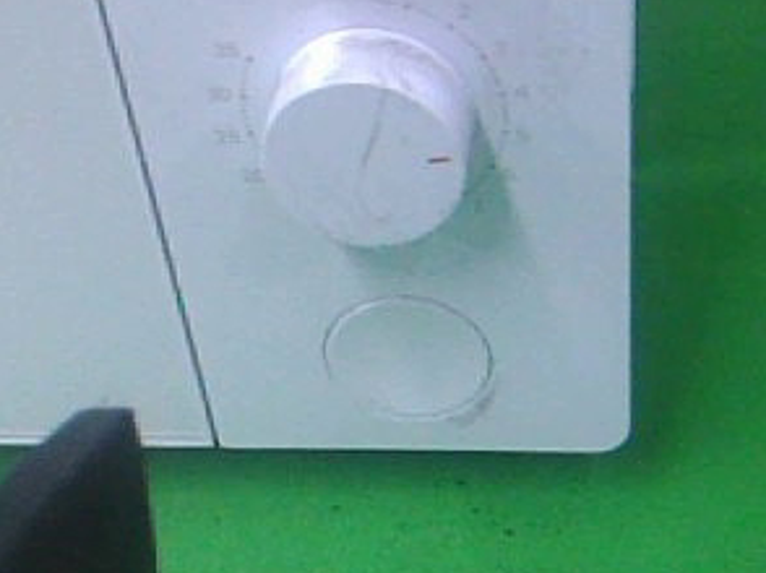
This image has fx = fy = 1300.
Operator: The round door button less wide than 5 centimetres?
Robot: Yes
